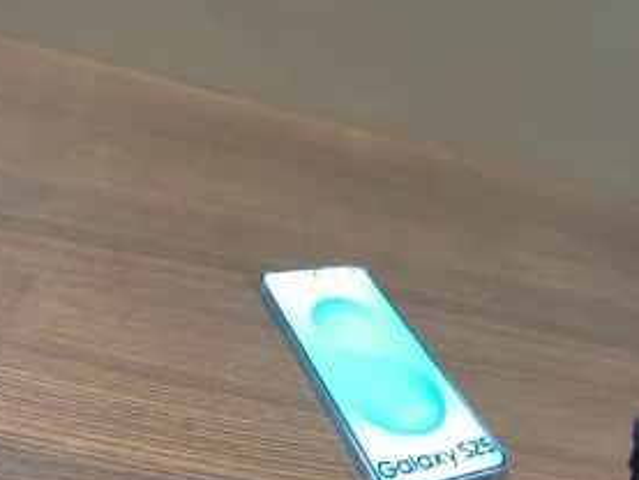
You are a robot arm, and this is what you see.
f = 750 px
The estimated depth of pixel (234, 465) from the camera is 30.9 centimeters.
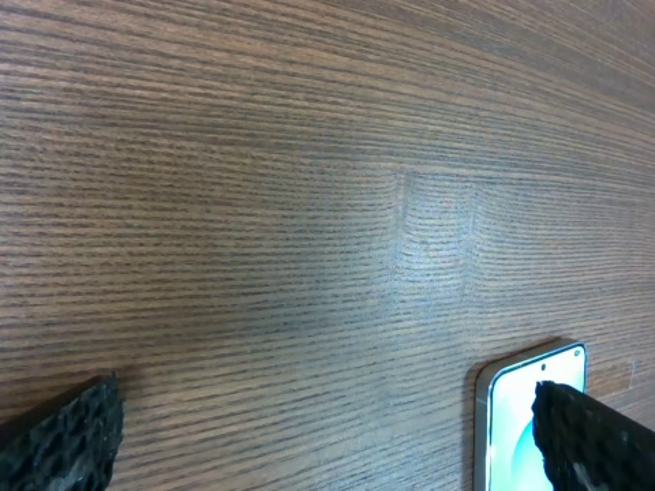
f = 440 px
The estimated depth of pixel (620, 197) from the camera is 22.9 centimeters.
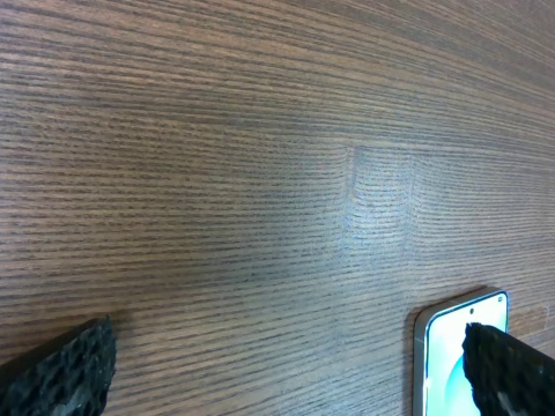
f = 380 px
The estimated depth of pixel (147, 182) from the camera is 11.0 centimeters.
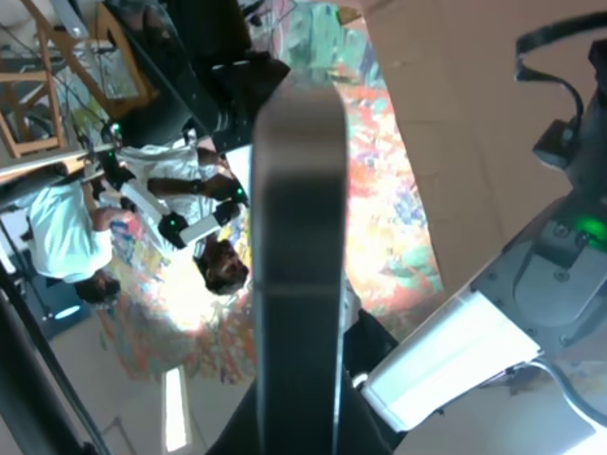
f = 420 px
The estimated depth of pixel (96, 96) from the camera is 211.4 centimeters.
